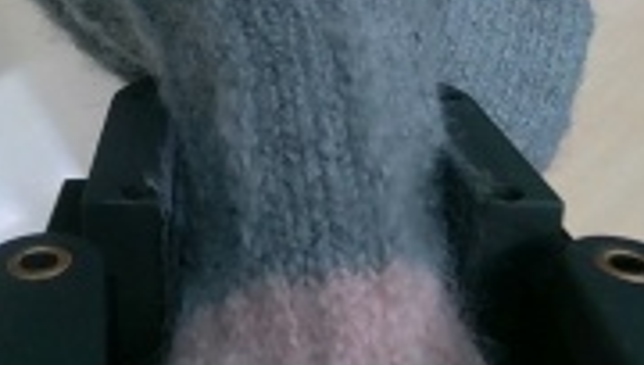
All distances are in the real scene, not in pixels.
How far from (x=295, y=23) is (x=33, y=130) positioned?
229 millimetres

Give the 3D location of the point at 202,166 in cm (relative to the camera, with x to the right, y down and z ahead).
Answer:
(-1.4, -0.2, 8.8)

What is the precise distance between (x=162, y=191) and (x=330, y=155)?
18mm

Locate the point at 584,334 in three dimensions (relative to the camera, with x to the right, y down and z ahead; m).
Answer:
(0.022, 0.013, 0.072)

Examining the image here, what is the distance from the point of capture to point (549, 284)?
3.15 inches

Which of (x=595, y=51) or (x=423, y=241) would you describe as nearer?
(x=423, y=241)

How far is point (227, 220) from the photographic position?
0.085 meters

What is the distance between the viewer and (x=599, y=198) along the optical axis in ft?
1.221

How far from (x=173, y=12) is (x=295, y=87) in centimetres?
1.7

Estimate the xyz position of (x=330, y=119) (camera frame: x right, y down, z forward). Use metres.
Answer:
(0.001, -0.007, 0.085)

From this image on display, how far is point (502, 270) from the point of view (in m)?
0.085

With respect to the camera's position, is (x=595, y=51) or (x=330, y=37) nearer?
(x=330, y=37)

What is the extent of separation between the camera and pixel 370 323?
7.9 centimetres

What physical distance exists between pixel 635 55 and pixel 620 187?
0.085 meters

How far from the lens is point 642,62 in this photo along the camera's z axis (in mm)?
422

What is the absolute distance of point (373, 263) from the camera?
3.21 inches

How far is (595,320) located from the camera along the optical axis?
0.071 m

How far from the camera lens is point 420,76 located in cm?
9.3

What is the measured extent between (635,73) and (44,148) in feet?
0.975

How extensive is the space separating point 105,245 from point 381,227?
28 millimetres
